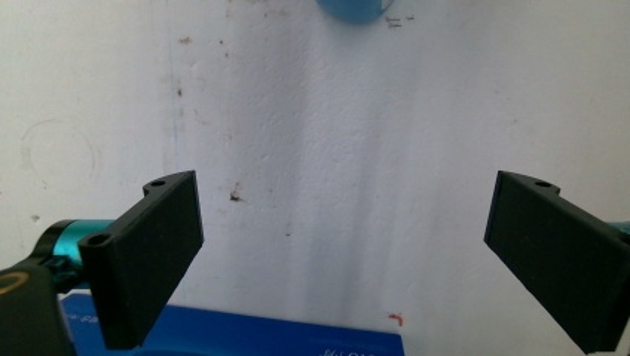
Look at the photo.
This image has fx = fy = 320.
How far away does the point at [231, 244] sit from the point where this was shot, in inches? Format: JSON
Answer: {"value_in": 8.8}
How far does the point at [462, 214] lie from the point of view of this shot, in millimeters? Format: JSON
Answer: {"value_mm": 200}
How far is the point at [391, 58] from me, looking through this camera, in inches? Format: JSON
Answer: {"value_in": 7.4}
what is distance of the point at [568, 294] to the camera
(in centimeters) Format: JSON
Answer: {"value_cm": 7.2}
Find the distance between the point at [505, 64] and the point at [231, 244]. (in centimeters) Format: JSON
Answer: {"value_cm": 20.3}
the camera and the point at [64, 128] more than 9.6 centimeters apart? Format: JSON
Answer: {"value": true}
